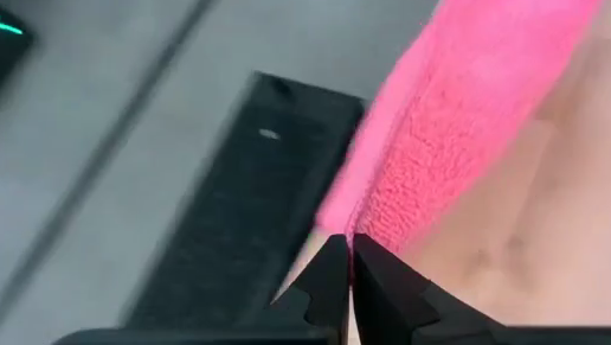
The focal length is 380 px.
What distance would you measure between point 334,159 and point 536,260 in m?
0.412

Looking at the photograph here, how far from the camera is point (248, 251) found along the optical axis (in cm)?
65.1

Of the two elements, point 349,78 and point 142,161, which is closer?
point 349,78

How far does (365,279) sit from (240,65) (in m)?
1.591

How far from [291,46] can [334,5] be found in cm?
23.8

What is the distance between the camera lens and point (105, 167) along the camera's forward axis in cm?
160.9

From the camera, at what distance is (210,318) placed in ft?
2.055

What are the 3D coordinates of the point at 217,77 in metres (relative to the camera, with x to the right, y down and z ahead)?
(-0.363, -0.390, 1.600)

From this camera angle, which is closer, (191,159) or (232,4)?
(191,159)

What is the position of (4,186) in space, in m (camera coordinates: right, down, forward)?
(-1.388, 0.066, 1.768)

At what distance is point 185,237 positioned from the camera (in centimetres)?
69.6

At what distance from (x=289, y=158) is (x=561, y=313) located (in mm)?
492

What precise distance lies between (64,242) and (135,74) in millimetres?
789

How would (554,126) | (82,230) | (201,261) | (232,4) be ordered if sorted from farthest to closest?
(232,4) → (82,230) → (201,261) → (554,126)

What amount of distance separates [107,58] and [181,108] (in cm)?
59.9

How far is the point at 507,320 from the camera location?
0.873ft

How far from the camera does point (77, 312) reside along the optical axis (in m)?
1.387

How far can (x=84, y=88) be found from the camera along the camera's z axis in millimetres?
1846

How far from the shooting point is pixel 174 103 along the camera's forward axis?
63.83 inches

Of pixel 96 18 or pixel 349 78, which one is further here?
pixel 96 18

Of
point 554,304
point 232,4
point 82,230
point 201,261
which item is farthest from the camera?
point 232,4

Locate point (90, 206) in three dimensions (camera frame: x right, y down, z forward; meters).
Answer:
(-0.872, 0.140, 1.556)

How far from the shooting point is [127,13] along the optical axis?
6.427ft
